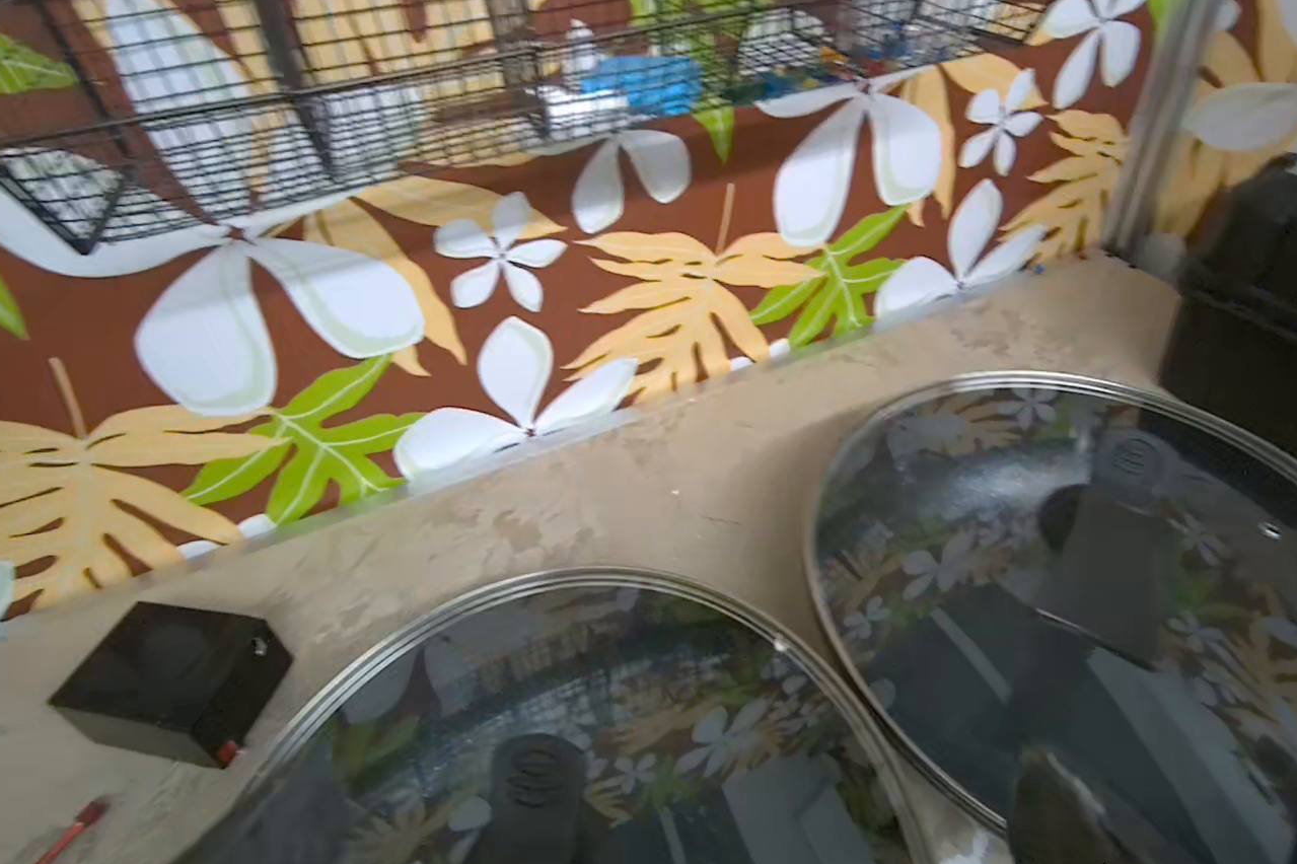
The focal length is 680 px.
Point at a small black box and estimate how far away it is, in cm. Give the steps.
Position in the image: (172, 688)
Edge pixels: (83, 660), (267, 699)
Size in the image = √((267 - 83)² + (699 - 660)²) = 188 px
True size ≈ 11.0 cm
Depth = focal length · true size / size in the image = 680 · 11.0 / 188 = 39.8 cm
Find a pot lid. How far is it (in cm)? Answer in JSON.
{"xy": [1091, 582], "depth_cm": 25.5}
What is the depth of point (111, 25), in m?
0.38
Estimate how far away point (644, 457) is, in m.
0.58
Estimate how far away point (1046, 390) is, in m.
0.48
